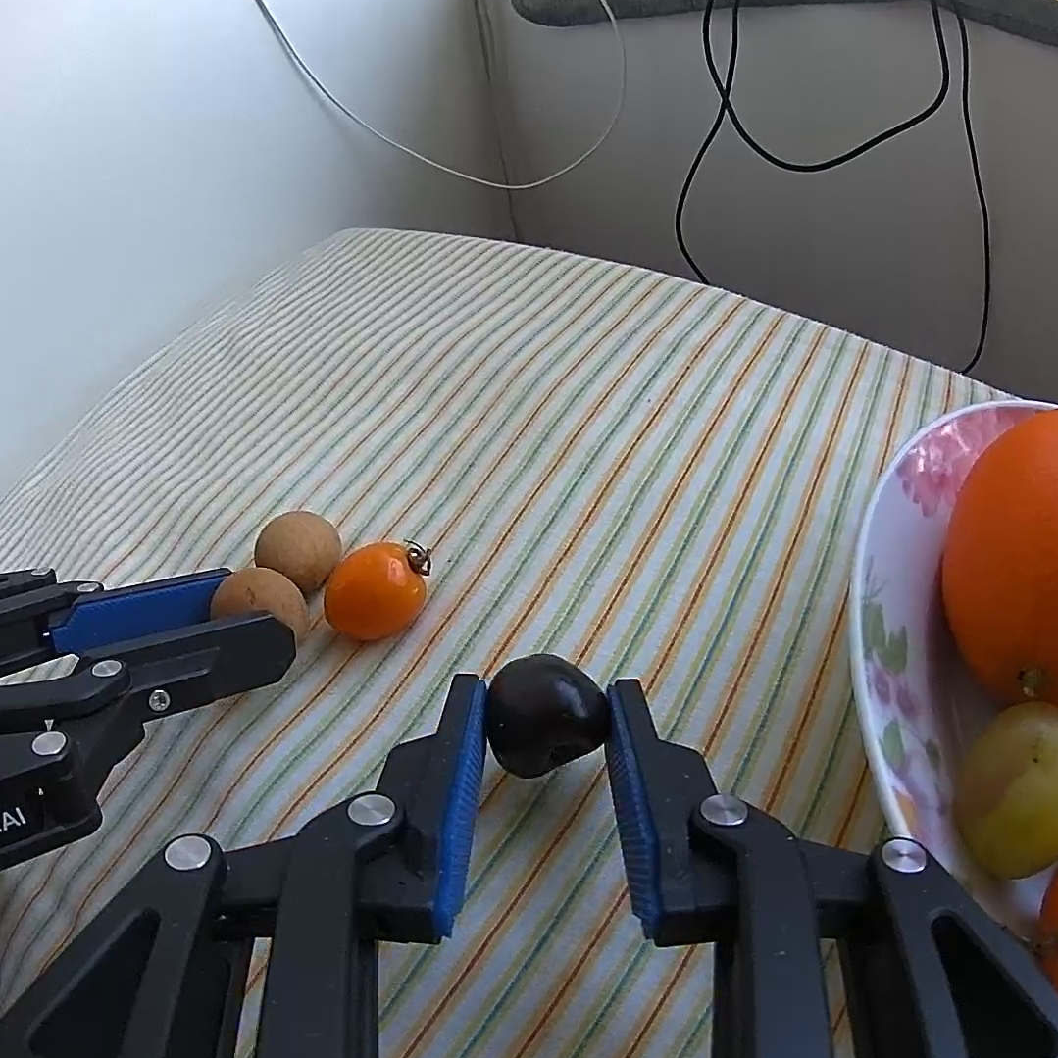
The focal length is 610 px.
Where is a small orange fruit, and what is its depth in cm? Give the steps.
Pixel: (373, 598)
Edges: (377, 542), (377, 638)
Span in pixels = 638 - 542 = 96 px
True span: about 2.6 cm
Distance = focal length * true span / span in pixels = 610 * 2.6 / 96 = 16.5 cm
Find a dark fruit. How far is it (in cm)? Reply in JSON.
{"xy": [546, 713], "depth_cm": 11.6}
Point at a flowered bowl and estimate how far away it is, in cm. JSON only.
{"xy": [923, 704], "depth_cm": 10.6}
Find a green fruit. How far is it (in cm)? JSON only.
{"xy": [1032, 780], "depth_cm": 7.3}
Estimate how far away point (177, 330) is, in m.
0.315
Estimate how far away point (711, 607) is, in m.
0.153
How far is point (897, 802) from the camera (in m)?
0.085
